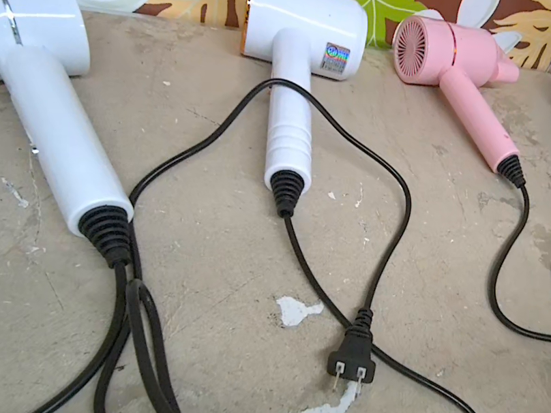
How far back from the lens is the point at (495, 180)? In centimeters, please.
around 43.5 cm

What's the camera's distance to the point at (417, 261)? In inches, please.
around 13.4 in

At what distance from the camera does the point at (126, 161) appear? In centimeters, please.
around 36.1 cm

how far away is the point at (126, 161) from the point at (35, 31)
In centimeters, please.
around 8.9 cm

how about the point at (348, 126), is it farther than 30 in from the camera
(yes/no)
no

